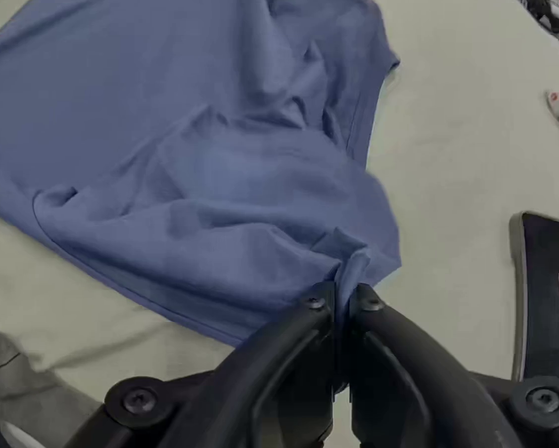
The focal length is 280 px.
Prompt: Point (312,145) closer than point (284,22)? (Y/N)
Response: Y

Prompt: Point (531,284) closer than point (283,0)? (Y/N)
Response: Y

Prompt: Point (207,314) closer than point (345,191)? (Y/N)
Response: Y

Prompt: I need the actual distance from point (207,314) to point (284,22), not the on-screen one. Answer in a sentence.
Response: In the real scene, point (207,314) and point (284,22) are separated by 29.9cm, point to point.

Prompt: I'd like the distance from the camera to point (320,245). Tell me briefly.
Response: Judging by eye, point (320,245) is 17.9cm from the camera.

